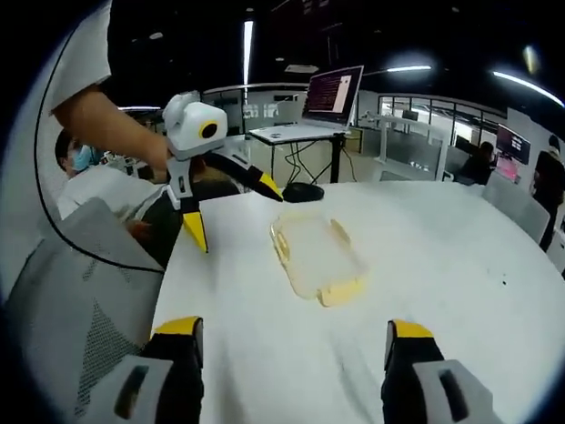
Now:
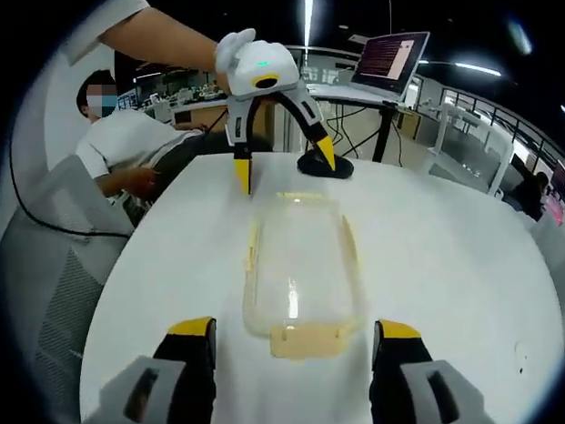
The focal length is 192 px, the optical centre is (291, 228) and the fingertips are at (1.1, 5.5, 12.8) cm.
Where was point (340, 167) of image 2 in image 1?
[312, 192]
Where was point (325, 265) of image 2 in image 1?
[329, 250]
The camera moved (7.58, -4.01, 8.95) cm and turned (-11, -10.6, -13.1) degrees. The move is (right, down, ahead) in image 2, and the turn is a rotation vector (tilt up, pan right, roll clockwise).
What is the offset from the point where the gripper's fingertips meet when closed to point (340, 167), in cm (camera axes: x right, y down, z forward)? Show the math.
In image 1: (312, 192)
Lens distortion: too large to triangulate
Depth by eye ~ 32.0 cm
Right of the camera ~ 8.7 cm
Down from the camera ~ -10.8 cm
From the fingertips = (right, down, depth) - fingertips = (8.7, -10.8, 32.0) - (1.1, 5.5, 12.8) = (7.6, -16.3, 19.2) cm
Would the fingertips close on that exact spot? no
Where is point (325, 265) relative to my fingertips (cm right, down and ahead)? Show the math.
In image 1: (329, 250)
Lens distortion: small
With the camera's turn undone = (329, 250) rotated by (11, 10.6, 13.1) degrees = (365, 226)
Parallax in x = 365 - 325 = 40 px
Pixels from centre = 365 - 291 = 74 px
Depth = (focal length * move right - pixels from centre * move ahead) / parallax = (192 * 7.58 - 74 * 8.95) / 40 = (1455.36 - 662.3) / 40 = 793.06 / 40 = 19.8 cm
Right of the camera = (x - centre x) * depth / focal length = (325 - 291) * 19.8 / 192 = 3.5 cm
Down from the camera = (y - centre y) * depth / focal length = (265 - 228) * 19.8 / 192 = 3.8 cm
From the fingertips = (right, down, depth) - fingertips = (3.5, 3.8, 19.8) - (1.1, 5.5, 12.8) = (2.4, -1.7, 7.0) cm
Would the fingertips close on that exact spot? no
